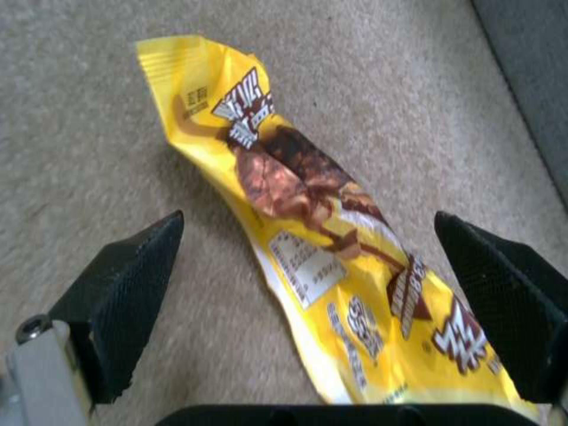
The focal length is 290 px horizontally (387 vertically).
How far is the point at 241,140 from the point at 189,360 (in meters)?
0.087

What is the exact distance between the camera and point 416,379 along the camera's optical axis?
0.143 metres

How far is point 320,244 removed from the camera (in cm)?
13.3

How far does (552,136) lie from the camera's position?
0.256m

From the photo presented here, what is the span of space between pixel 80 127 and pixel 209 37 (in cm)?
8.5

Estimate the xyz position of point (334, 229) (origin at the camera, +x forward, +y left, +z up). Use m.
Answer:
(0.131, -0.022, -0.005)

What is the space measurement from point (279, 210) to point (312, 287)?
4.4 centimetres

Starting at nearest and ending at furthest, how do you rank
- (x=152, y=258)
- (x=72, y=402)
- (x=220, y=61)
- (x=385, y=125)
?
(x=72, y=402)
(x=152, y=258)
(x=220, y=61)
(x=385, y=125)

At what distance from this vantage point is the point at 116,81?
16.0 cm

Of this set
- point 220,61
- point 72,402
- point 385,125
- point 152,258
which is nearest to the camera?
point 72,402

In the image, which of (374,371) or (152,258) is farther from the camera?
(374,371)

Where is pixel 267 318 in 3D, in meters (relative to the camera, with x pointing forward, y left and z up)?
(0.161, 0.010, -0.044)

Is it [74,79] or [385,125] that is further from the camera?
[385,125]

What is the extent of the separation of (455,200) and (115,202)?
0.232 metres

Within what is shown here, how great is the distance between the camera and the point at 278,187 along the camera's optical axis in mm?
129

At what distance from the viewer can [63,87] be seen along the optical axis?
0.150 meters

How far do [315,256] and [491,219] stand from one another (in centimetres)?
17.0

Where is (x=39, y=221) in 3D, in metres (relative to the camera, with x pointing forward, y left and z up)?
(0.137, 0.117, -0.003)

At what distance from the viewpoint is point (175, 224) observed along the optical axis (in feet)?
0.362

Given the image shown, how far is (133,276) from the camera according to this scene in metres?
0.082

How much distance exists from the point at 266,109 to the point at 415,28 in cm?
17.7

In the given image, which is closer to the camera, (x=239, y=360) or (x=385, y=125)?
(x=239, y=360)

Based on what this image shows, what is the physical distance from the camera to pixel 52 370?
6.0 cm
